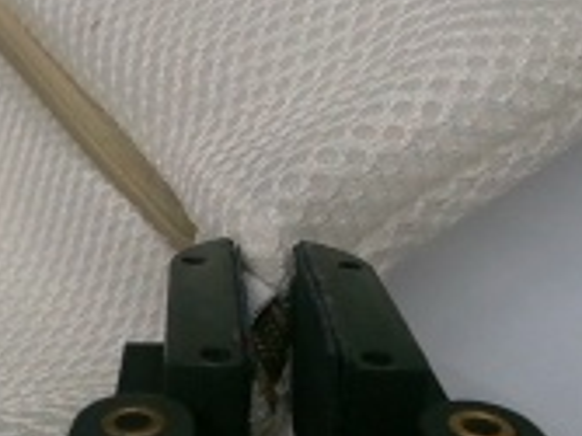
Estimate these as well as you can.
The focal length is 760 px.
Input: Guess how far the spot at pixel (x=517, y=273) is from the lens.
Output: Approximately 152 millimetres.
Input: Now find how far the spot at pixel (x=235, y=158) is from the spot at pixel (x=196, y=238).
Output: Approximately 16 millimetres.
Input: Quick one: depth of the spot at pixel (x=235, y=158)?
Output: Approximately 129 millimetres.
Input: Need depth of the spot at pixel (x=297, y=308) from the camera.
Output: Approximately 98 millimetres.
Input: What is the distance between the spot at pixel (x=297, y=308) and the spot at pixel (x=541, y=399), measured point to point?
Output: Approximately 62 millimetres.
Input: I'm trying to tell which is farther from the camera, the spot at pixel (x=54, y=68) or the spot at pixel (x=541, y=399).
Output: The spot at pixel (x=54, y=68).
